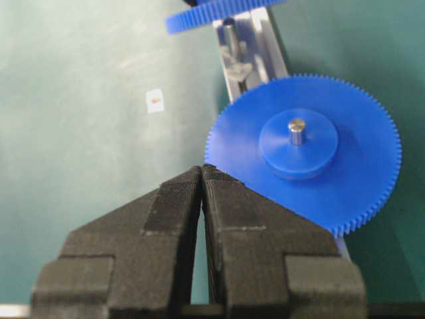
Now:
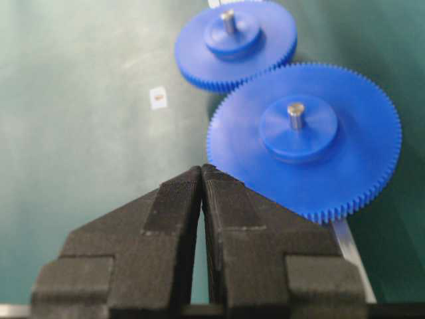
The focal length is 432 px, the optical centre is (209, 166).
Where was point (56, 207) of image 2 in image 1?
[50, 211]
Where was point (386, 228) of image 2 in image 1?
[382, 245]
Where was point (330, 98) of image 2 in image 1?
[331, 112]
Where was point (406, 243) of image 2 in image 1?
[401, 261]
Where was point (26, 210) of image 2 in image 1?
[19, 213]
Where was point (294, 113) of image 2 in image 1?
[295, 130]
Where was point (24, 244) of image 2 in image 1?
[16, 248]
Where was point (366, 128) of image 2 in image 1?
[366, 146]
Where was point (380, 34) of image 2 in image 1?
[381, 43]
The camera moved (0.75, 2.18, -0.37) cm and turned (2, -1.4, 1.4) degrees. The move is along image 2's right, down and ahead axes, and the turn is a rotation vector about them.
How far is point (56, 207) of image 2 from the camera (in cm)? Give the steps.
In image 1: (50, 211)
Lens distortion: small
Without the rotation = (50, 211) rotated by (-2, 1.4, -1.4) degrees = (63, 230)
Shift in y = 230 - 207 = 23 px
Pixels from centre = 230 - 166 = 64 px
Depth = (focal length × move down - pixels from centre × move ahead) / shift = (432 × 2.18 - 64 × (-0.37)) / 23 = (941.76 - (-23.68)) / 23 = 965.44 / 23 = 42.0 cm
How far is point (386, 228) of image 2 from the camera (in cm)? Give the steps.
In image 1: (382, 245)
Lens distortion: small
Without the rotation = (382, 245) rotated by (-2, 1.4, -1.4) degrees = (398, 257)
Shift in y = 257 - 228 = 29 px
Pixels from centre = 257 - 166 = 91 px
Depth = (focal length × move down - pixels from centre × move ahead) / shift = (432 × 2.18 - 91 × (-0.37)) / 29 = (941.76 - (-33.67)) / 29 = 975.43 / 29 = 33.6 cm
